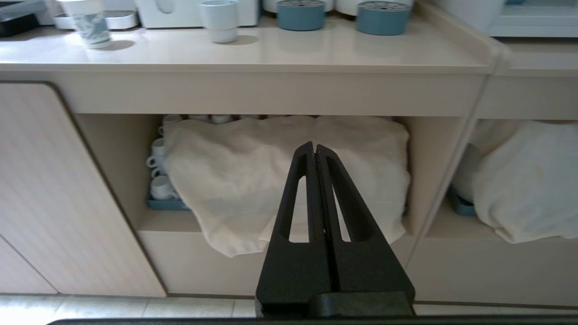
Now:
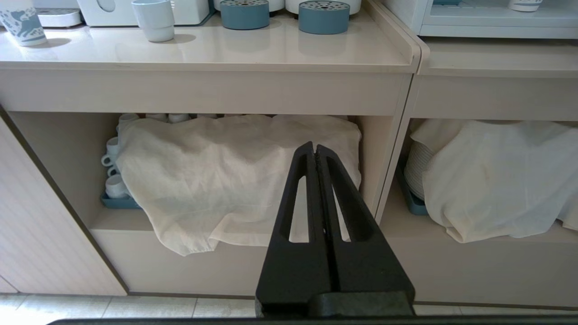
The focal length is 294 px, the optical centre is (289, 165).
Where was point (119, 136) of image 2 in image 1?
[165, 137]
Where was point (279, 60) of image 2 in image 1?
[353, 61]
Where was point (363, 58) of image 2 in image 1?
[437, 58]
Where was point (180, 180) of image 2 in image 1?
[229, 181]
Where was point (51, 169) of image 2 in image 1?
[107, 170]
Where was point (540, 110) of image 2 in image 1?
out of view
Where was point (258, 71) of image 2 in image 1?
[333, 72]
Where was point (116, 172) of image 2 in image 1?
[160, 174]
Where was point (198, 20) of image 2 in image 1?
[254, 22]
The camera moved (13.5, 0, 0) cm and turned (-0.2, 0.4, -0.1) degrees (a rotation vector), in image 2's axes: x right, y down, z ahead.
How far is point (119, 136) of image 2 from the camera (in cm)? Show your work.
In image 1: (165, 137)
Lens distortion: small
With the camera's turn undone = (165, 137) rotated by (0.2, -0.4, 0.1) degrees = (163, 136)
Disparity in x = 163 - 119 = 44 px
Pixels from centre = 163 - 289 = -126 px
Depth = (focal length * move right - pixels from centre * move ahead) / disparity = (294 * 13.5 - (-126) * 0) / 44 = (3969 - 0) / 44 = 3969 / 44 = 90.2 cm
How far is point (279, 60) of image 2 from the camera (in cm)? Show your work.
In image 1: (353, 61)
Lens distortion: small
With the camera's turn undone = (353, 61) rotated by (0.2, -0.4, 0.1) degrees = (351, 60)
Disparity in x = 351 - 279 = 72 px
Pixels from centre = 351 - 289 = 62 px
Depth = (focal length * move right - pixels from centre * move ahead) / disparity = (294 * 13.5 - 62 * 0) / 72 = (3969 - 0) / 72 = 3969 / 72 = 55.1 cm
